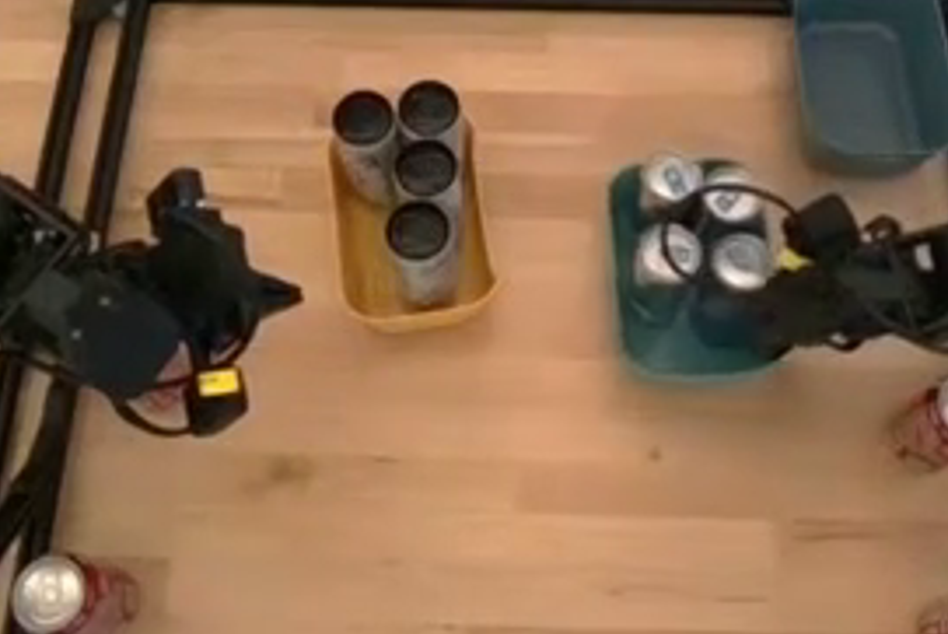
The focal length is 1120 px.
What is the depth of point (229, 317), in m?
0.755
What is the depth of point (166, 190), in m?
0.775
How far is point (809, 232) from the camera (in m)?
0.911
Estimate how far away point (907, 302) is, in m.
0.818
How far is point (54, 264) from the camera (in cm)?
65.1
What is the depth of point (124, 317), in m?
0.628
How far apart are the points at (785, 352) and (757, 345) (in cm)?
2.7
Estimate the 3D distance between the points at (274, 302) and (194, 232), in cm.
10.8
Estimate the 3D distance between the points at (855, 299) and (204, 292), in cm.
45.3
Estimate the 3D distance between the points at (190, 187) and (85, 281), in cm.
13.3
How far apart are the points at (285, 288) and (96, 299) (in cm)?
20.1
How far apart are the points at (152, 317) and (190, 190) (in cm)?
14.9
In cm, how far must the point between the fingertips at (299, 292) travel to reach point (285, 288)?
1.8
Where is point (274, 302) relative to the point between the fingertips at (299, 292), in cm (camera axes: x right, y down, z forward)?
-1.2, 0.4, -3.1
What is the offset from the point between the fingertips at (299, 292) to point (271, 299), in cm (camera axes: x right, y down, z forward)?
-1.4, 0.2, -3.2
